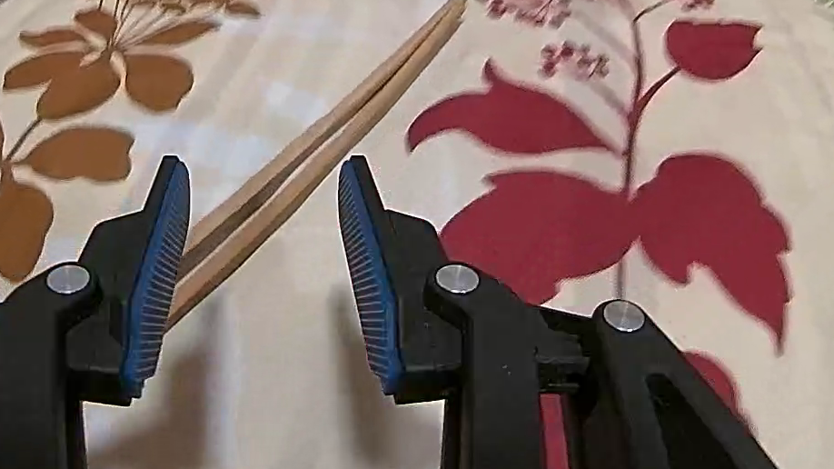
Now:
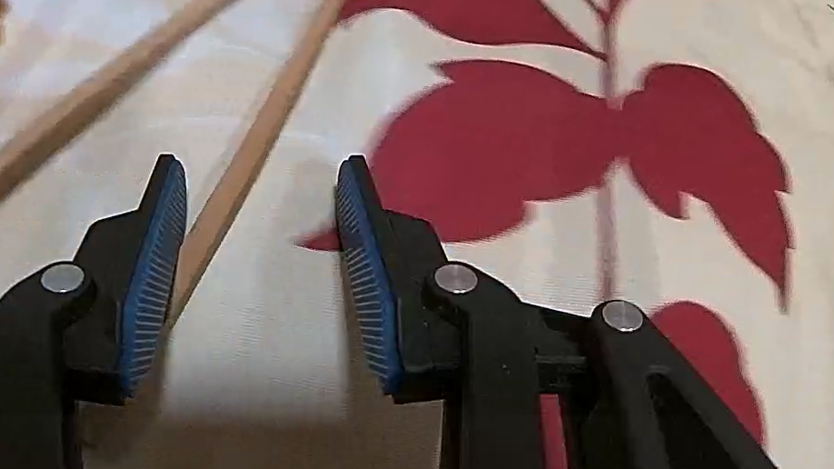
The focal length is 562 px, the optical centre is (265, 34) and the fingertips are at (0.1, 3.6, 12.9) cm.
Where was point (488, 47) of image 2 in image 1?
[527, 157]
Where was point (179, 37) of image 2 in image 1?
[280, 167]
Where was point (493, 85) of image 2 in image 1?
[530, 191]
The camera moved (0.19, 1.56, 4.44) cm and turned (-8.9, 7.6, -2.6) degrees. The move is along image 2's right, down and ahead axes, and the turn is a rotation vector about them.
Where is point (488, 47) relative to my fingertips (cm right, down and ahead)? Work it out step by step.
Match in image 1: (527, 157)
Lens distortion: too large to triangulate
Estimated depth ≈ 16.4 cm
Right of the camera ≈ 6.9 cm
Down from the camera ≈ 0.4 cm
From the fingertips = (right, down, depth) − fingertips = (6.9, 0.4, 16.4) − (0.1, 3.6, 12.9) = (6.8, -3.2, 3.5) cm
Would the fingertips close on that exact spot? no
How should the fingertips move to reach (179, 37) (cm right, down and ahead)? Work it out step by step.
Match in image 1: (280, 167)
Lens distortion: too large to triangulate
Estimated depth ≈ 16.7 cm
Right of the camera = (x − centre x) × depth / focal length = (179 − 265) × 16.7 / 562 = -2.6 cm
Down from the camera = (y − centre y) × depth / focal length = (37 − 34) × 16.7 / 562 = 0.1 cm
From the fingertips = (right, down, depth) − fingertips = (-2.6, 0.1, 16.7) − (0.1, 3.6, 12.9) = (-2.7, -3.5, 3.8) cm
Would the fingertips close on that exact spot? no
